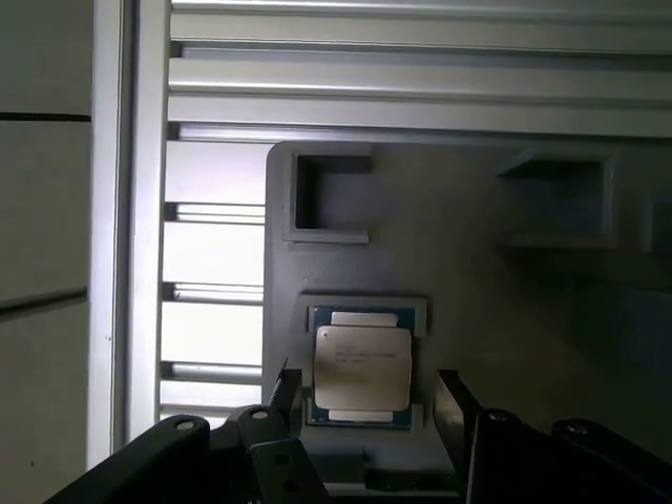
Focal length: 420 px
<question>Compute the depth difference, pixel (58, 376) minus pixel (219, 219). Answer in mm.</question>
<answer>858 millimetres</answer>
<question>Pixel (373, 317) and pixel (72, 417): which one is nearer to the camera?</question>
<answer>Pixel (373, 317)</answer>
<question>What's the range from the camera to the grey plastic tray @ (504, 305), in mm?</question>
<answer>195 millimetres</answer>
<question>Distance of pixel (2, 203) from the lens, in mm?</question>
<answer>1054 millimetres</answer>
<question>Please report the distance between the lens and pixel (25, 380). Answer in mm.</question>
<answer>1067 millimetres</answer>
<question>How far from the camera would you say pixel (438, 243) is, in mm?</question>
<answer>194 millimetres</answer>
